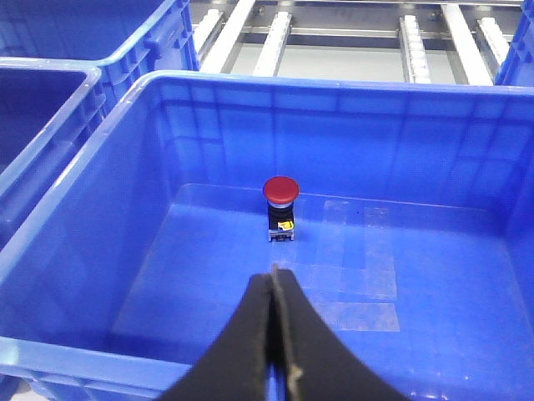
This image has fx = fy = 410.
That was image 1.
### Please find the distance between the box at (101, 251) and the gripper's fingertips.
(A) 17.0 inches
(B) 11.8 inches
B

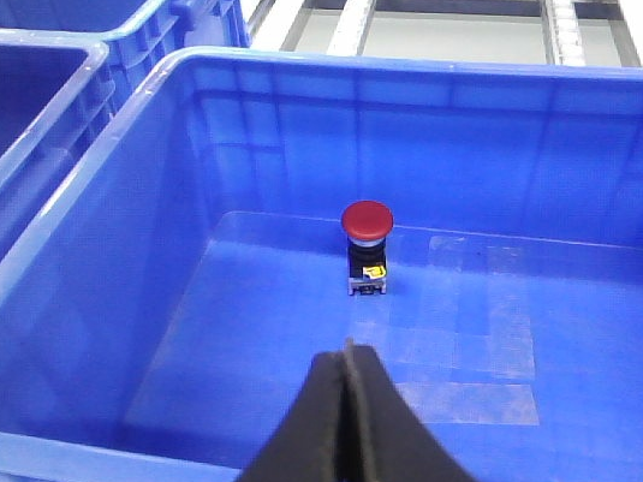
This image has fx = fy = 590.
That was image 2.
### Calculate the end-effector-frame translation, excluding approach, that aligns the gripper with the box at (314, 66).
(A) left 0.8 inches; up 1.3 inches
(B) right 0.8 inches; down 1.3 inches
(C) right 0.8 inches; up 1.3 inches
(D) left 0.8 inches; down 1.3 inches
A

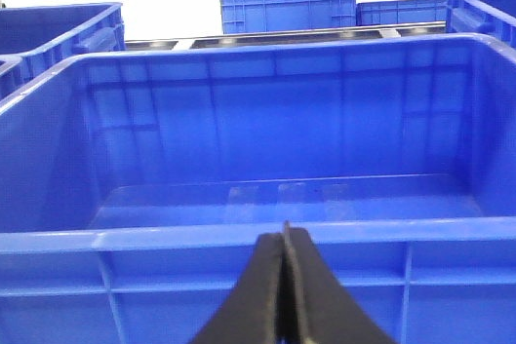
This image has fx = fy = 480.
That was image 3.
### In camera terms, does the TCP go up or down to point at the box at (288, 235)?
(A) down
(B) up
B

